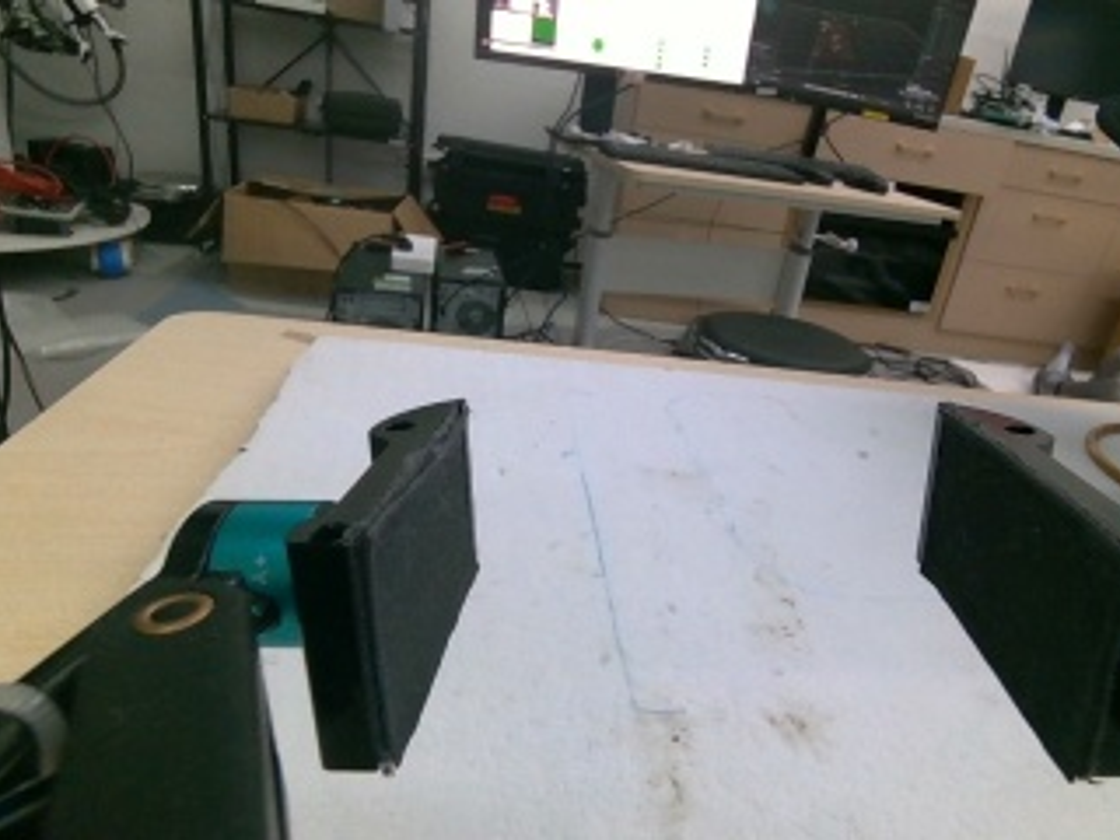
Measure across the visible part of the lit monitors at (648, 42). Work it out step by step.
Actual size ≈ 60.0 cm
Endpoints: (481, 42), (750, 42)
Size in pixels = 750 - 481 = 269 px
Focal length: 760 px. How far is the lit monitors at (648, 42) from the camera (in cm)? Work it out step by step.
Distance = focal length * actual size / size in pixels = 760 * 60.0 / 269 = 169.5 cm
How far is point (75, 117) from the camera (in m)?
2.62
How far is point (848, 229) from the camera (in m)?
2.81
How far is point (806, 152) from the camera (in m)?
2.03
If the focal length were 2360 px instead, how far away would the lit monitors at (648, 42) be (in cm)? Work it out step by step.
Distance = focal length * actual size / size in pixels = 2360 * 60.0 / 269 = 526.4 cm
